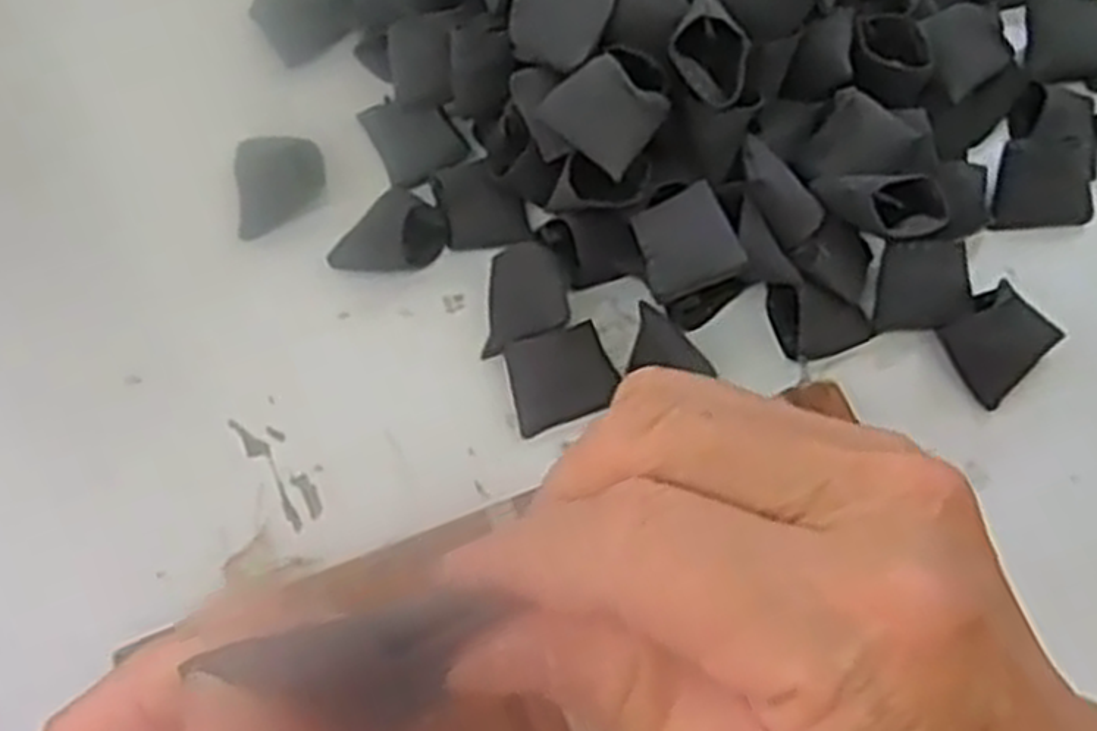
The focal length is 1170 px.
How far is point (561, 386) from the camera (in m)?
0.44
